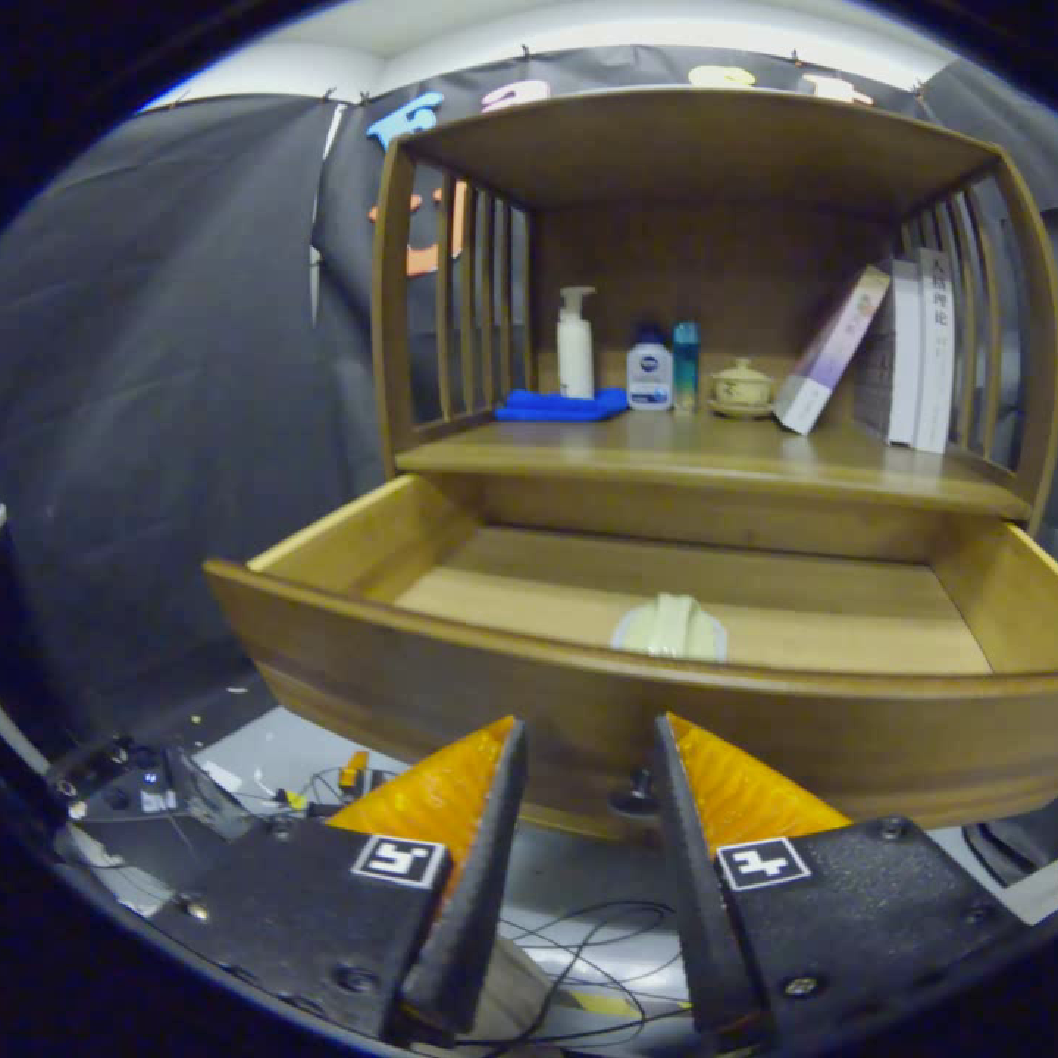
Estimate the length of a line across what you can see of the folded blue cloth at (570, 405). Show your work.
True size ≈ 16.4 cm
Edges: (498, 407), (628, 405)
Size in pixels = √((628 − 498)² + (407 − 405)²) = 130 px
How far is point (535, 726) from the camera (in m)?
0.165
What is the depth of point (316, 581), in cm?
28.8
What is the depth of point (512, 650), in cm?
14.9
